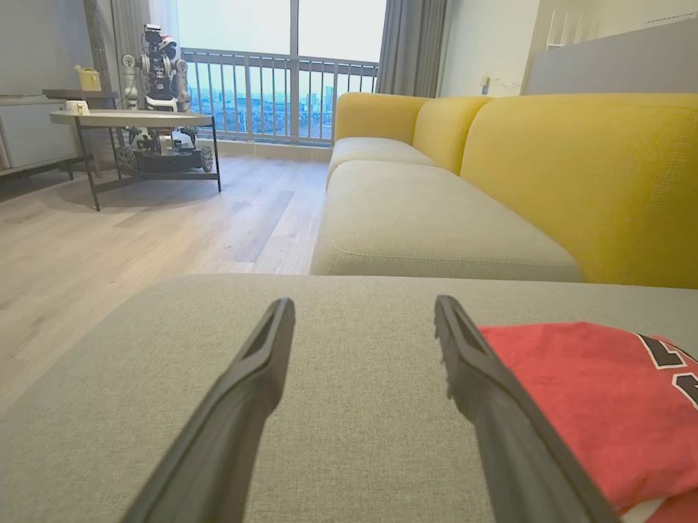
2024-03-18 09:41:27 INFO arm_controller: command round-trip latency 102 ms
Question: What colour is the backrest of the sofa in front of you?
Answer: The sofa's backrest is yellow.

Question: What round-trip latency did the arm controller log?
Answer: The arm controller logged a round-trip latency of 102 ms.

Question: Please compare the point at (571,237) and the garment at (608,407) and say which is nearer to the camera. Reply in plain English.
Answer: Going with the garment at (608,407).

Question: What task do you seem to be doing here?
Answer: Picking up clothing from a sofa

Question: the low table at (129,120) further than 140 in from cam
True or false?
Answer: false

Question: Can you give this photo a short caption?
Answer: Gripper over a sofa in a bright living room

